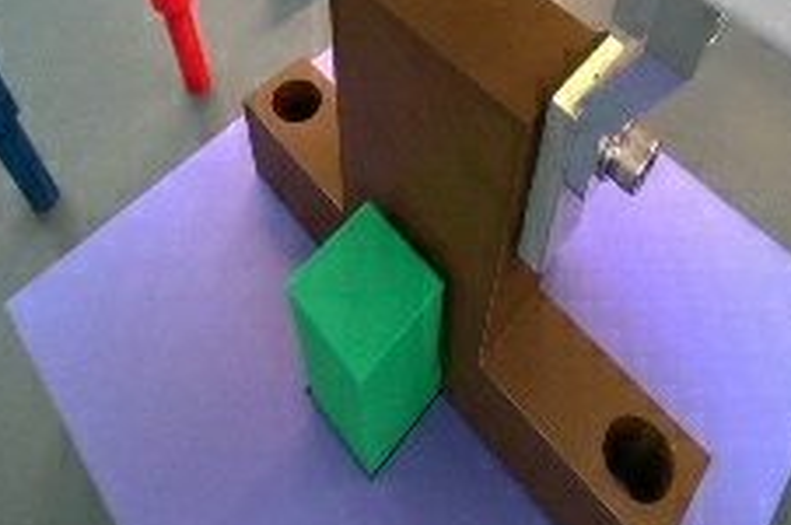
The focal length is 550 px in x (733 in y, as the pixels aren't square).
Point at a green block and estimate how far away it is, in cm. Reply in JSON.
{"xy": [365, 309], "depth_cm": 14.2}
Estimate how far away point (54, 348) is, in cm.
19.3
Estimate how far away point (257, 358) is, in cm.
19.4
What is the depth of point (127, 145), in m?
0.308
